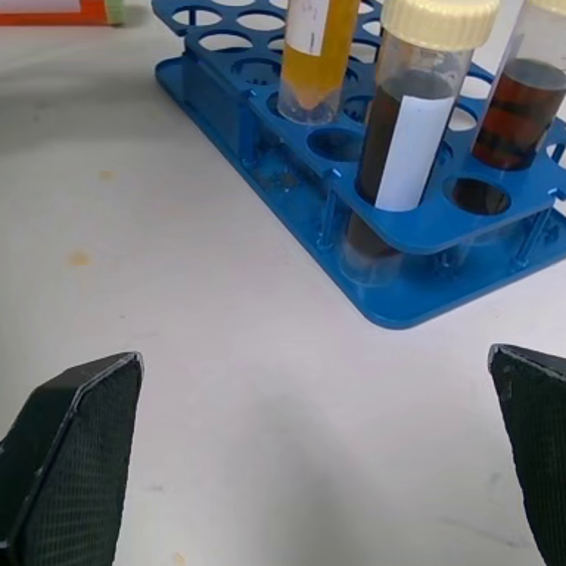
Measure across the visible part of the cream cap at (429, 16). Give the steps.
Actual size ≈ 3.4 cm
Opposite edges: (382, 16), (494, 16)
Size in pixels = 494 − 382 = 112 px
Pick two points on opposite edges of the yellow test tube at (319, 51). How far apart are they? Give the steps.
Actual size ≈ 2.8 cm
Opposite edges: (284, 48), (347, 54)
Size in pixels = √((347 − 284)² + (54 − 48)²) = 63 px
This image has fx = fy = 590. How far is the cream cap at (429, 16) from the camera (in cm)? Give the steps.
Depth = focal length × actual size / size in pixels = 590 × 3.4 / 112 = 17.9 cm
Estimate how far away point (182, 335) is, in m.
0.231
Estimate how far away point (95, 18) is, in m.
0.394
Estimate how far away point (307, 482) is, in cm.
19.1
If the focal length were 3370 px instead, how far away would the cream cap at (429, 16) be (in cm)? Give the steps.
Depth = focal length × actual size / size in pixels = 3370 × 3.4 / 112 = 102.3 cm
